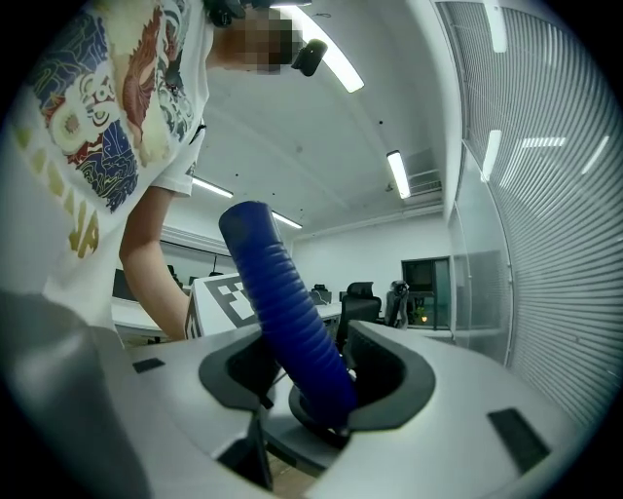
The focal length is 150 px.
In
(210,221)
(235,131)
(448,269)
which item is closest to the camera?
(235,131)

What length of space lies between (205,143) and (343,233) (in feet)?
14.47

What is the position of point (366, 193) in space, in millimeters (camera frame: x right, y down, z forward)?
(1246, -1368, 3344)

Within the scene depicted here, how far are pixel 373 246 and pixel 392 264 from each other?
79.0 cm

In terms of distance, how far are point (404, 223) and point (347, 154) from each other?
2.50m

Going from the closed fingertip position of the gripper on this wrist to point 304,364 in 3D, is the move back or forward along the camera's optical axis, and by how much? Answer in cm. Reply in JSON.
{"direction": "back", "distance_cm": 4.4}

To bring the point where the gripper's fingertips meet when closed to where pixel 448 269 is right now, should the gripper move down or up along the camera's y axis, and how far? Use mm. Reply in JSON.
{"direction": "down", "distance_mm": 444}

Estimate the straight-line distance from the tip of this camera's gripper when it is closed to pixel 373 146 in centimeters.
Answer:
304.1

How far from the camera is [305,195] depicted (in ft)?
11.46

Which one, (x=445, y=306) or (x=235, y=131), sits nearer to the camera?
(x=235, y=131)

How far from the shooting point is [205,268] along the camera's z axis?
3660 mm

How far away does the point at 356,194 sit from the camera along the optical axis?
3407 mm

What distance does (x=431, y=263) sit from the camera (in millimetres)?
3150

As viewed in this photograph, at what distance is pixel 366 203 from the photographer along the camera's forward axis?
3662mm

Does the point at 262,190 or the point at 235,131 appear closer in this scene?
the point at 235,131

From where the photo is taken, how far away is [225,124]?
1784mm

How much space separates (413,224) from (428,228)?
0.43 m

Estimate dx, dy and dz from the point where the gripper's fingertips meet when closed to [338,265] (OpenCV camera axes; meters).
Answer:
(0.753, 0.476, 4.628)

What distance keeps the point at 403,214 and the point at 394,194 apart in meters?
0.59

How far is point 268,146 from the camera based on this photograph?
7.521 ft

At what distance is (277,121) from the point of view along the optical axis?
73.63 inches

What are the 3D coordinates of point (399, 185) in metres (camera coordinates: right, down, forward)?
(1.587, -1.205, 2.419)

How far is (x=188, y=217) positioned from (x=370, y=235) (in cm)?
528.0

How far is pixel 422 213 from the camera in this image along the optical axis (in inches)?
124.58

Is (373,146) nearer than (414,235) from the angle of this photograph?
Yes

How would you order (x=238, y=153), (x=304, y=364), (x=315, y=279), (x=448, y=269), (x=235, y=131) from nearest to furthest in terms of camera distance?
(x=304, y=364), (x=235, y=131), (x=238, y=153), (x=448, y=269), (x=315, y=279)

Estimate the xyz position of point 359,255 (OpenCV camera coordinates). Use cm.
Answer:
(135.3, 19.6, 437.2)
